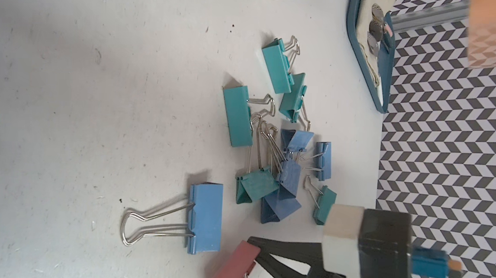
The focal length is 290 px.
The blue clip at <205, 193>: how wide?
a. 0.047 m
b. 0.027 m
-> b
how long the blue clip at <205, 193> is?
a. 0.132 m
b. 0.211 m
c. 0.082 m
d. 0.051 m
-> d
